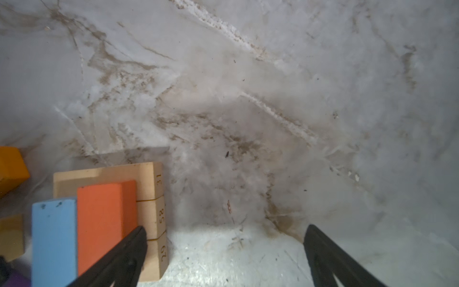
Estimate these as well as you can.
If you walked around to the far side and faced the camera, would the tan cube located at (150, 208) be on your right or left relative to the light blue block located at (55, 266)?
Answer: left
To move the view from the light blue block located at (55, 266) over to the tan cube located at (150, 208), should the camera pan right or left?
Answer: right
